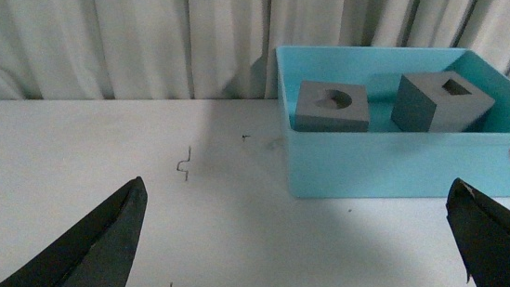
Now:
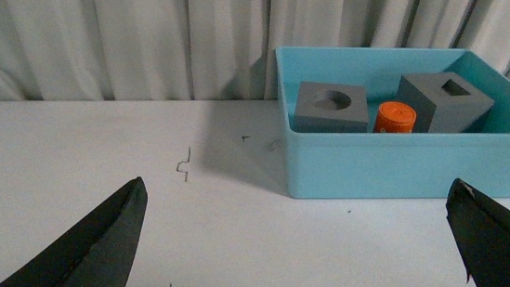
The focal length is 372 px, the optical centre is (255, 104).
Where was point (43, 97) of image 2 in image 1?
[43, 97]
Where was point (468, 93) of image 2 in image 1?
[469, 92]
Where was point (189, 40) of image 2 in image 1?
[190, 39]
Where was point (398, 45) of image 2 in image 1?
[398, 44]
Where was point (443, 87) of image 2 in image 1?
[444, 87]
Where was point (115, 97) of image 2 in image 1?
[115, 97]
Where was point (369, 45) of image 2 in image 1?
[369, 44]
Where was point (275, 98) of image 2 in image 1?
[275, 98]
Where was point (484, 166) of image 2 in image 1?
[485, 165]
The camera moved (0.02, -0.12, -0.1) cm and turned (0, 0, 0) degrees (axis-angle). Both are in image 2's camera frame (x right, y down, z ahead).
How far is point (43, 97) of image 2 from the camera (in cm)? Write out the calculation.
Same point in image 1: (43, 97)
Lens distortion: small
Without the rotation = (43, 97) rotated by (0, 0, 0) degrees = (43, 97)
Disparity in x = 43 - 43 = 0 px, too small to triangulate
Estimated depth ~ 62.2 cm
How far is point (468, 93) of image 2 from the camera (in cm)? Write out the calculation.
Same point in image 1: (469, 92)
Lens distortion: small
Without the rotation = (469, 92) rotated by (0, 0, 0) degrees = (469, 92)
Disparity in x = 469 - 468 = 1 px, too small to triangulate
Estimated depth ~ 50.4 cm
